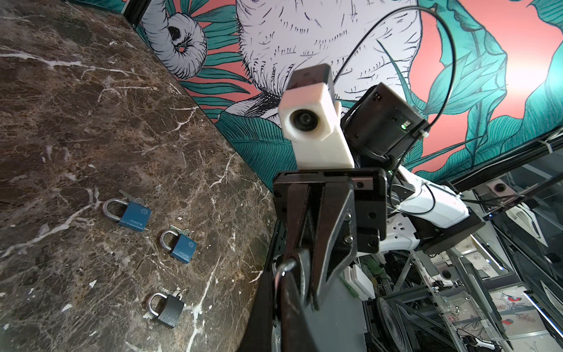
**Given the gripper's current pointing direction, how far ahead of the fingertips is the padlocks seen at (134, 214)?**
19.1 centimetres forward.

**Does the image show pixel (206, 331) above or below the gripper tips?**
Below.

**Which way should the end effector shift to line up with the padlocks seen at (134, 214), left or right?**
Left!

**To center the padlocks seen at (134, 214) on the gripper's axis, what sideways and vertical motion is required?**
21.9 centimetres left, 11.1 centimetres down.

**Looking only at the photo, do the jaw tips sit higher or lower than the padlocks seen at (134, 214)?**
Lower.

